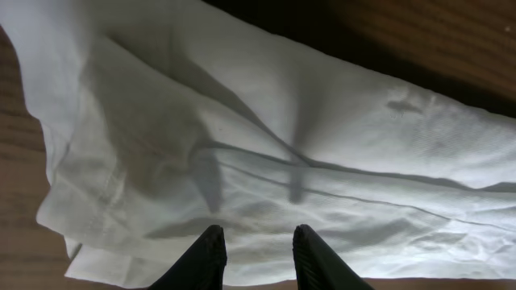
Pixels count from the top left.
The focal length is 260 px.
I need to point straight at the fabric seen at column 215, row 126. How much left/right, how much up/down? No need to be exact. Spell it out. One centimetre left, four centimetres up.
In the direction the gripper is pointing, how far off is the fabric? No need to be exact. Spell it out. One centimetre.
